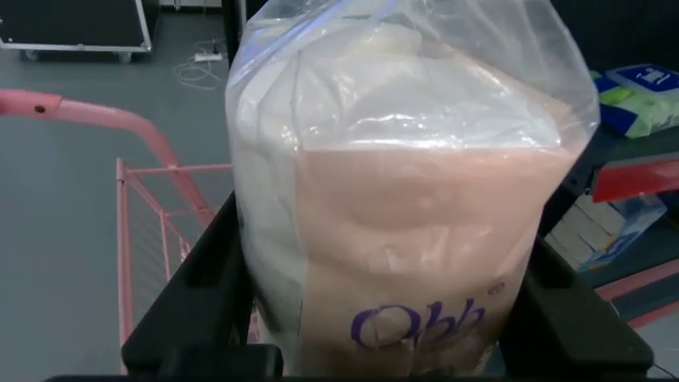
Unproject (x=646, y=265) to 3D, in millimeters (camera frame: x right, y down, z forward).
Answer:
(772, 177, 899)

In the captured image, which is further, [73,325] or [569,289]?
[73,325]

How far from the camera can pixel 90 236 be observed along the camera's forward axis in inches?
50.50

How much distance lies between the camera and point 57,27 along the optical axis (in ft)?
6.034

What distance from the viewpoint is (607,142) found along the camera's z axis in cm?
42.7

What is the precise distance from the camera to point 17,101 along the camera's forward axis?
433mm

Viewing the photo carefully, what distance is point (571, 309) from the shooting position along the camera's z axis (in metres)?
0.082

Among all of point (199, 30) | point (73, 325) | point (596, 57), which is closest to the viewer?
point (596, 57)

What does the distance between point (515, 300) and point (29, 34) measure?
2578 millimetres

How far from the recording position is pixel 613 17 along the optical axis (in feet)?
2.177

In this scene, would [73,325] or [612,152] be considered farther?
[73,325]

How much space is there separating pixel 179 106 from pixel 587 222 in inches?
73.21

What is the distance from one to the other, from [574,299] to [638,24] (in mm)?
881

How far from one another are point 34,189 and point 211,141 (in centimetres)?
71.3

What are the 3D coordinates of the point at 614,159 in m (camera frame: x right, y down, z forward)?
(0.307, -0.042, 0.399)

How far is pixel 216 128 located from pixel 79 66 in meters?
0.960

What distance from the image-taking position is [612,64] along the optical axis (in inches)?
28.49

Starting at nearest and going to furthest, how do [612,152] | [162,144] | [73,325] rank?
[612,152]
[162,144]
[73,325]

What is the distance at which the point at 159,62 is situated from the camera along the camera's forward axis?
6.952ft

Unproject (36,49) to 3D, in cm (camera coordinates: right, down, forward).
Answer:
(-165.4, -79.2, 187.2)

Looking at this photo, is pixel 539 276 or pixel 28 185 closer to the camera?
pixel 539 276

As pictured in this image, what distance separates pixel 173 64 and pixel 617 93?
7.480ft

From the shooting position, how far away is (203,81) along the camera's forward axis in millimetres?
2061
